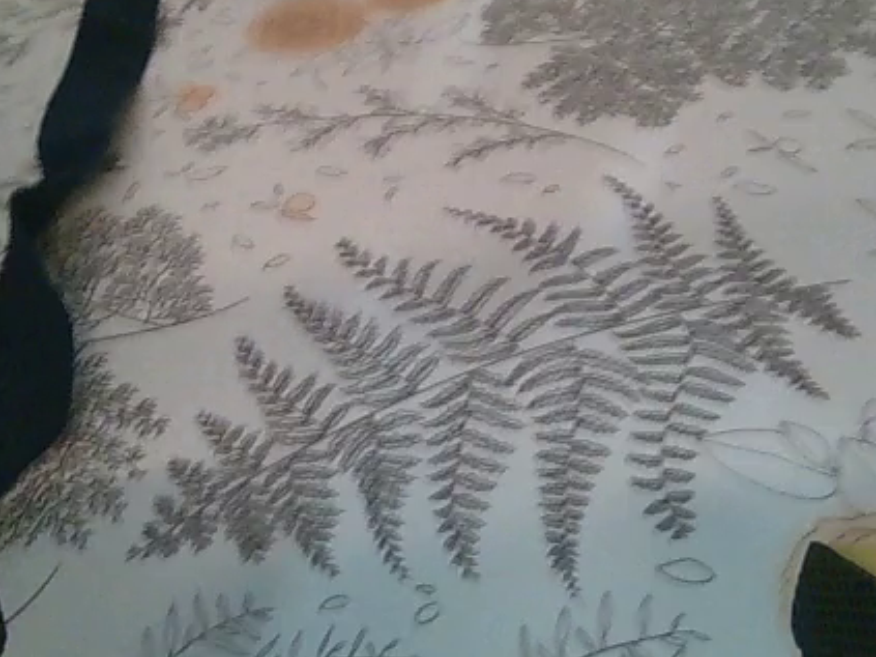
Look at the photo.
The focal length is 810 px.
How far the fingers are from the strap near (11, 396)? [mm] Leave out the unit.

107

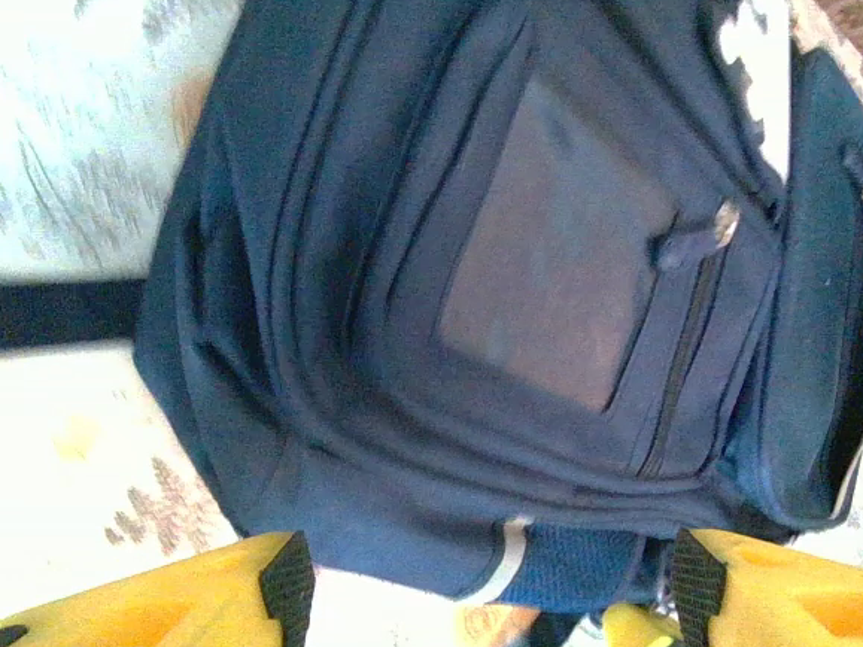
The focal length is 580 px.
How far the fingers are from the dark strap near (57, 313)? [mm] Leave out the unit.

179

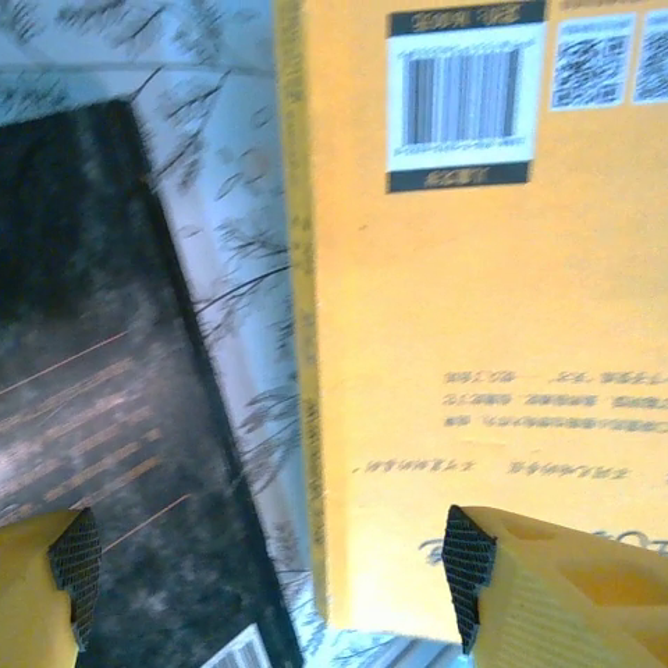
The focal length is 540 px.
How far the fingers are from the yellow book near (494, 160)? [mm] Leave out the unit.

97

